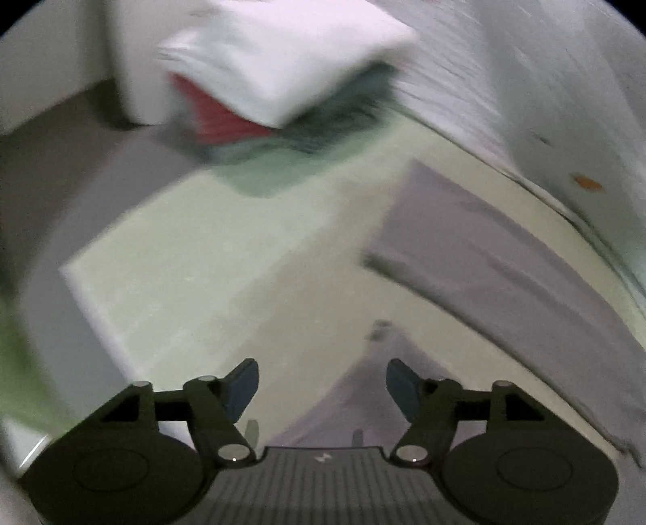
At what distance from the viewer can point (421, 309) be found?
0.921ft

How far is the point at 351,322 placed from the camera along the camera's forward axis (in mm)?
262

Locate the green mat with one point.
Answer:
(210, 258)

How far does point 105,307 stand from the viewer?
22.9cm

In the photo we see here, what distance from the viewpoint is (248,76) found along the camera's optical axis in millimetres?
226

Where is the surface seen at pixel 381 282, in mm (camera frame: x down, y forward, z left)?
(-10, 289, -60)

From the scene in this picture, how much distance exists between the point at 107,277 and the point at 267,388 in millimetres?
194

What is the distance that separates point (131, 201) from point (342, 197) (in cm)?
25.7

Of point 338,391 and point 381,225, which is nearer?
point 338,391

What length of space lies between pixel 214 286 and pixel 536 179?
59.6 cm

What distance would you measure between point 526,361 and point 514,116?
17.62 inches

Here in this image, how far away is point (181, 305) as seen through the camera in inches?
9.62

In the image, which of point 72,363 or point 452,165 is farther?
point 452,165

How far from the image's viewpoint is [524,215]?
0.411 m

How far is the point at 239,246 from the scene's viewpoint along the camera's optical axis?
0.284 metres

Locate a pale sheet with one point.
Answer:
[556,101]

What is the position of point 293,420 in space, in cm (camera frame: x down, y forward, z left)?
(9.6, 21.2, 2.0)

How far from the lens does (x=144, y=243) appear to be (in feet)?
0.886

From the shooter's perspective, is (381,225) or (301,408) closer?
(301,408)
